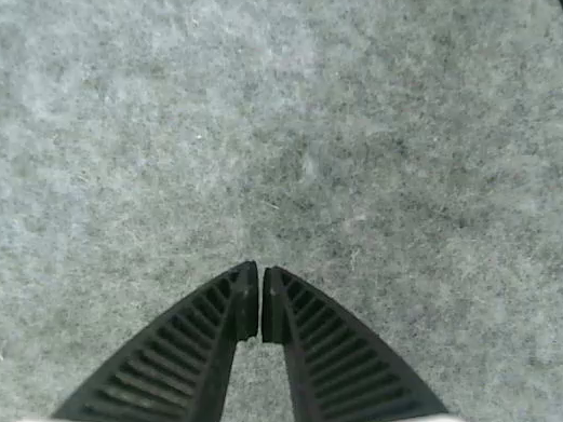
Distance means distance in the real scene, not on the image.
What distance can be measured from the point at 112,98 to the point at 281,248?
0.07m

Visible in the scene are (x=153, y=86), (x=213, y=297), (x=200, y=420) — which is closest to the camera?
(x=200, y=420)

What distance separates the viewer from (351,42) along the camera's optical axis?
14.2cm

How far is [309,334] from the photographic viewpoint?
0.348 ft

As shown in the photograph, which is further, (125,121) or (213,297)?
(125,121)

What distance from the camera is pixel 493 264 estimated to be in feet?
0.49

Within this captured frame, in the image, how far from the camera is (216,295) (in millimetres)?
118

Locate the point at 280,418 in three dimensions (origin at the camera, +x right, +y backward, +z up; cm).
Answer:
(0.0, -14.9, -6.2)

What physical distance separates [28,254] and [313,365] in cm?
9.2

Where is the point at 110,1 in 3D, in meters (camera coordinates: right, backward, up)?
(-0.048, -0.137, 0.059)

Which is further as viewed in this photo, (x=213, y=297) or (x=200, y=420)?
(x=213, y=297)

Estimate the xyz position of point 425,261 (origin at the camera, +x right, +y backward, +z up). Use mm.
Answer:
(43, -149, -15)

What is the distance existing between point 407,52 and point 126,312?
0.11m

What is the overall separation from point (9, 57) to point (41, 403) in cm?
9.9

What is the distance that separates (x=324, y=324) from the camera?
0.11 metres

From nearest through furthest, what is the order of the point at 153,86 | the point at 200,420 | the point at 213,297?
the point at 200,420 < the point at 213,297 < the point at 153,86

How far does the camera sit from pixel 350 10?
0.463ft

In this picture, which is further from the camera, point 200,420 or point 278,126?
point 278,126

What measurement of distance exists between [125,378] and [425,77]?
0.371 ft

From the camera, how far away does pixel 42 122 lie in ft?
0.45

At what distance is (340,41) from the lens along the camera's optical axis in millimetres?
142

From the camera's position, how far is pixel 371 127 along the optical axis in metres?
0.14

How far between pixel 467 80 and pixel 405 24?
2.5cm
